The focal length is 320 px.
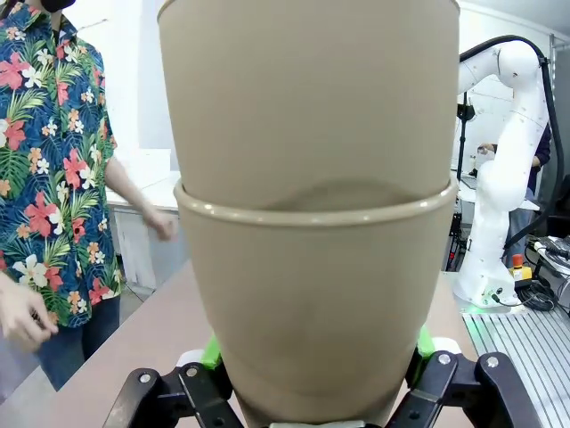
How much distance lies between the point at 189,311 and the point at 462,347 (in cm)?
48.2

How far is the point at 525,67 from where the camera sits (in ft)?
1.871

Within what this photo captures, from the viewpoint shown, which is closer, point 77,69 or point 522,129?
point 77,69

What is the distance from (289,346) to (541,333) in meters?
0.951

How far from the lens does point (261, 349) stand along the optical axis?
80 mm

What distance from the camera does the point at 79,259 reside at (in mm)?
591

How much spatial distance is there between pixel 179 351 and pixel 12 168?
0.451 m

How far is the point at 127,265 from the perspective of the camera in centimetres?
213.3

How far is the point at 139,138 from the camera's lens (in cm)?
180.6

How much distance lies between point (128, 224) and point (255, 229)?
2211 millimetres

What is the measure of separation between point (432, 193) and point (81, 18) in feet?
10.471

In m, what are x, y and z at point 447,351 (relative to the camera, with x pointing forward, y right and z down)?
(0.092, 0.053, 0.044)

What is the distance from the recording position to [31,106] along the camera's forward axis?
441mm

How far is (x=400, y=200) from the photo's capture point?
0.205 feet

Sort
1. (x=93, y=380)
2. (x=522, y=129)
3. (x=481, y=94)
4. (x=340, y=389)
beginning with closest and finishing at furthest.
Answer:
1. (x=340, y=389)
2. (x=93, y=380)
3. (x=522, y=129)
4. (x=481, y=94)

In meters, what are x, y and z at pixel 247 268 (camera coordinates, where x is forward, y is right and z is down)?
(0.068, -0.009, 0.010)

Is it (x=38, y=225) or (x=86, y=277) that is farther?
(x=86, y=277)

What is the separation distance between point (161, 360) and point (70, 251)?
32.6cm

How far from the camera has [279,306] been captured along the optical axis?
71 mm

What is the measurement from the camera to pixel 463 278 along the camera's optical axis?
0.852 meters

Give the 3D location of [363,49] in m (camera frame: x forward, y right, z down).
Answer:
(0.050, 0.013, -0.030)

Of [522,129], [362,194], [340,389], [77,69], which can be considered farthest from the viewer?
[522,129]

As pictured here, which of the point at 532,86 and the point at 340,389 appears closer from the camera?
the point at 340,389
